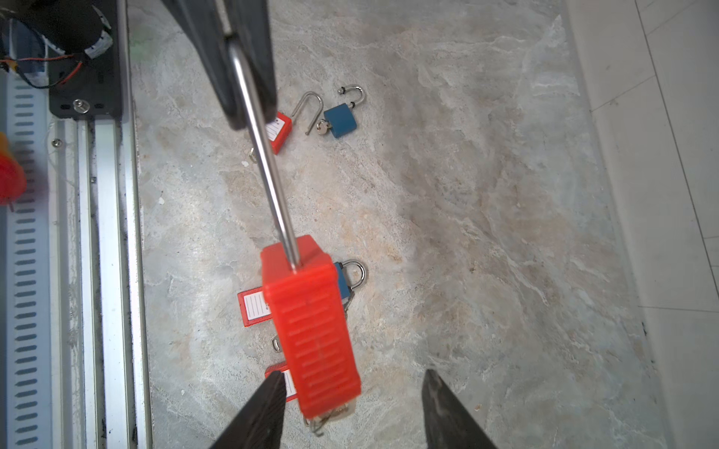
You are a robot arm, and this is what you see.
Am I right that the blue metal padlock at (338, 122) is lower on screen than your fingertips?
No.
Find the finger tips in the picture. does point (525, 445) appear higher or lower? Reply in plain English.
In the picture, point (525, 445) appears lower than the finger tips.
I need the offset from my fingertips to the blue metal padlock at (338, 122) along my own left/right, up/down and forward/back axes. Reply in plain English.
Move 0.7 cm to the left, 6.8 cm up and 32.4 cm forward.
